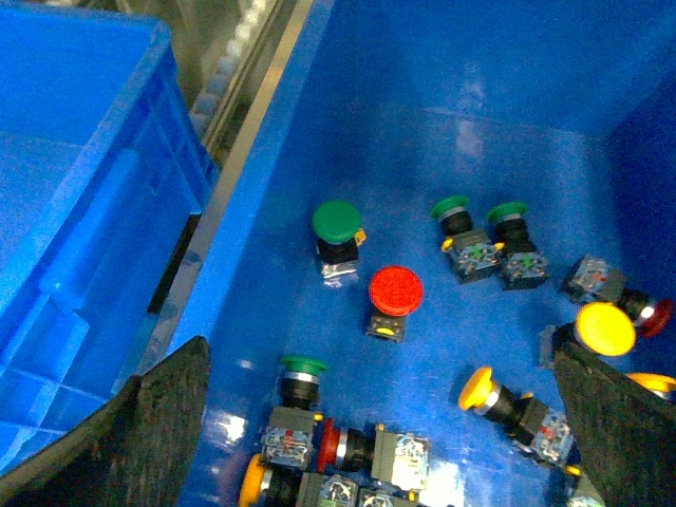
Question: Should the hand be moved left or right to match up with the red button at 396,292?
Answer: Right

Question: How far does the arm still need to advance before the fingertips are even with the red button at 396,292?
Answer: Roughly 7 inches

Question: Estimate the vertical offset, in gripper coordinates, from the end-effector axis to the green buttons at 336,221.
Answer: 3 inches down

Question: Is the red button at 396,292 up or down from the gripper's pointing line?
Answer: Down

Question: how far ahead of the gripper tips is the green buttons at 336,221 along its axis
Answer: Roughly 9 inches

